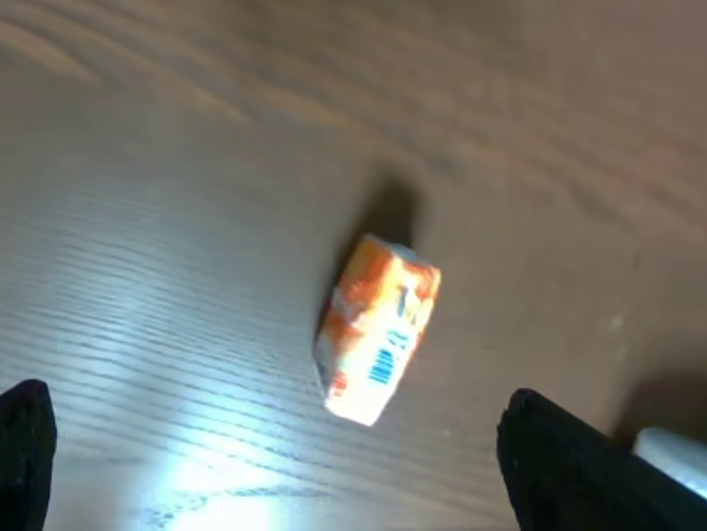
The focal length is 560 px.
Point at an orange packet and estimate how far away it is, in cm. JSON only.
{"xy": [387, 292], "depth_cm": 23.6}
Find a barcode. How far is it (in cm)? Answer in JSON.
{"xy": [383, 366], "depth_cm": 23.8}
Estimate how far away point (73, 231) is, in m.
0.269
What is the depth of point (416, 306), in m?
0.236
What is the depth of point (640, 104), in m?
0.282
